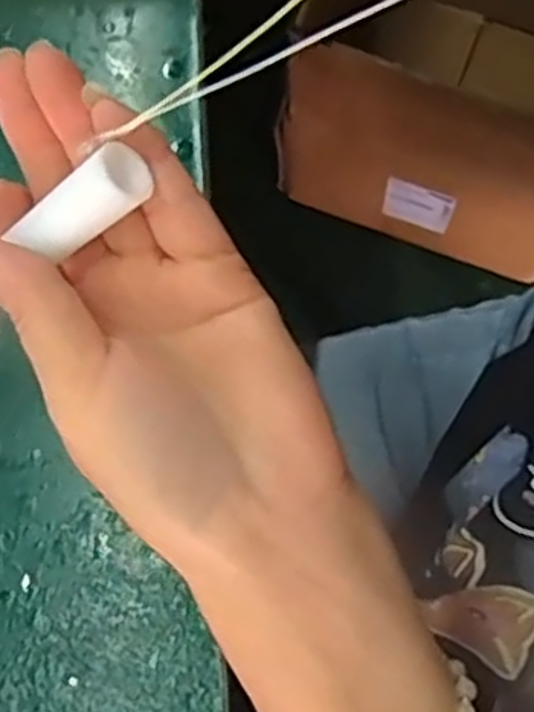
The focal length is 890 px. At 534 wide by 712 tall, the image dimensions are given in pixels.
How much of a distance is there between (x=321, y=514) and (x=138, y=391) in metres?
0.056

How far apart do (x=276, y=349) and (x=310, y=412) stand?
0.018m

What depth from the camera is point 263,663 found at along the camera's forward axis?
0.240 m

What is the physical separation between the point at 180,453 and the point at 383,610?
71mm

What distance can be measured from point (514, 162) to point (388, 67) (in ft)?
0.522

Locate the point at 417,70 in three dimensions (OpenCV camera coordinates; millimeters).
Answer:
(129, -247, 772)

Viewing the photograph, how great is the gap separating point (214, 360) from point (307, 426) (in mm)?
29

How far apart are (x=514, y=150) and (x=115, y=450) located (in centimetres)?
69.9

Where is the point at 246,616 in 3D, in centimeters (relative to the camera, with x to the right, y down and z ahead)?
(-0.6, 6.7, 23.2)

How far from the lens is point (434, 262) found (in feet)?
3.855

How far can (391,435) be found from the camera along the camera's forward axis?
0.521m

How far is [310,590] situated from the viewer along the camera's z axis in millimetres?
230

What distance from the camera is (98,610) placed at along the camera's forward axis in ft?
1.073

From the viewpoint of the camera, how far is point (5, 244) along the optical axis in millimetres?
228

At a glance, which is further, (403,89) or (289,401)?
(403,89)

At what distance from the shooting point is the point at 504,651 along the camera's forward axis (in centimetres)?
42.6

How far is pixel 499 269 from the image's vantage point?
3.695 feet

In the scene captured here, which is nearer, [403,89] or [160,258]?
[160,258]

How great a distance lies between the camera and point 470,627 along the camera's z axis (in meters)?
0.431

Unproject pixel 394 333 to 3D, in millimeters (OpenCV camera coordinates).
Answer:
(78, -15, 558)
